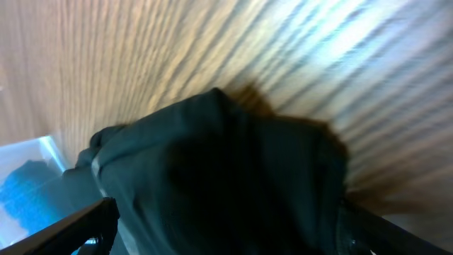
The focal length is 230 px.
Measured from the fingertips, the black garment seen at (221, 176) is 14 millimetres away.
